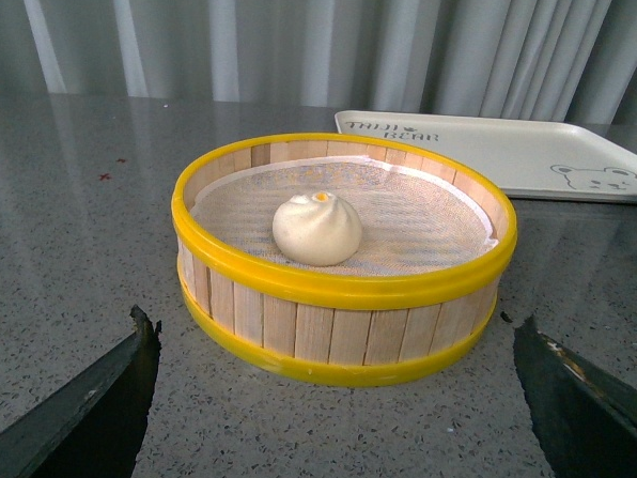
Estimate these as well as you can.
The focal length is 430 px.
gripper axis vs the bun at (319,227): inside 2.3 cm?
No.
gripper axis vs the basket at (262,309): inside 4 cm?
No.
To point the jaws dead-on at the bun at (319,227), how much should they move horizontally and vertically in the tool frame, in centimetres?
0.6 cm to the right, then 4.7 cm down.
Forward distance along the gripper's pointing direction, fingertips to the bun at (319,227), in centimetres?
15.4 cm.
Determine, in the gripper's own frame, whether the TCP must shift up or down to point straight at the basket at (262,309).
Down.
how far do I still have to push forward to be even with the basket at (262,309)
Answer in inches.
3.5 in.
